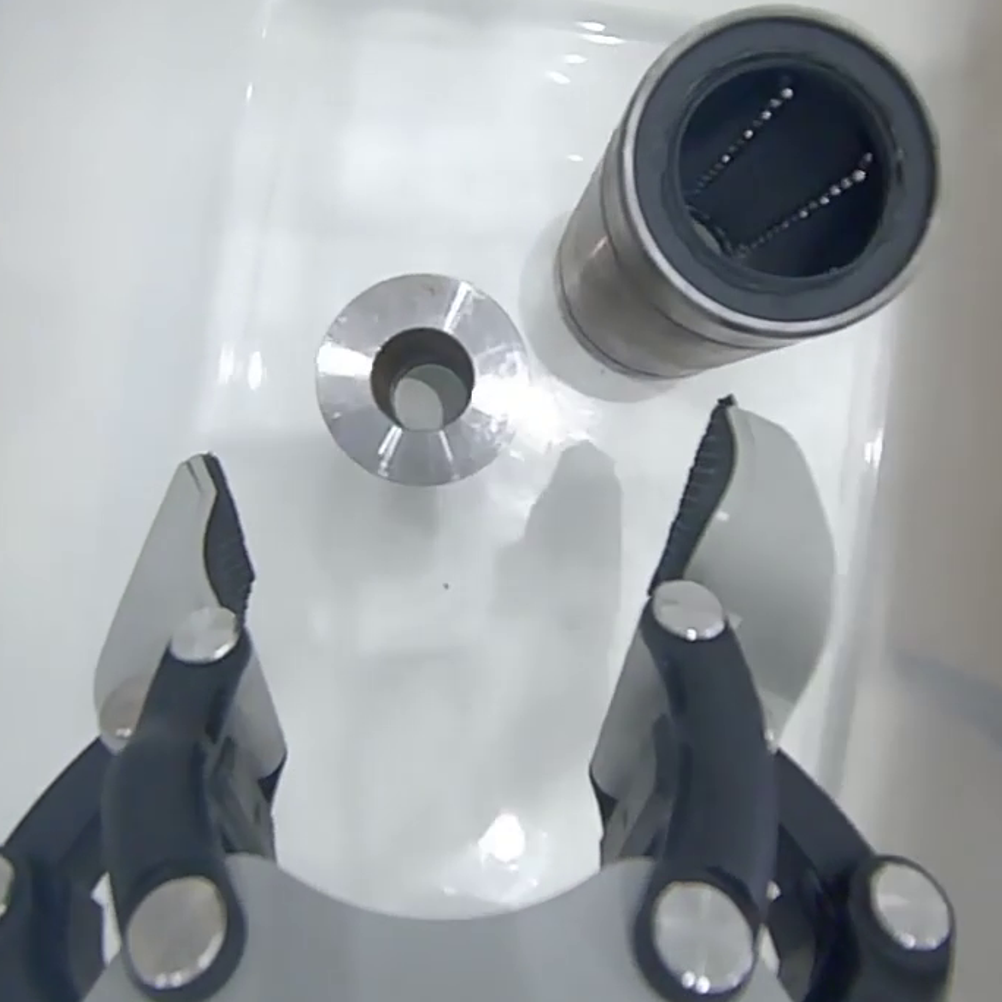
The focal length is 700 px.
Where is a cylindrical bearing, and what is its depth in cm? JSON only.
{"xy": [759, 198], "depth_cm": 13.4}
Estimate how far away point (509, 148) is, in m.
0.173
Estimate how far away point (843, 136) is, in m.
0.110
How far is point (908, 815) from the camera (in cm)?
15.0
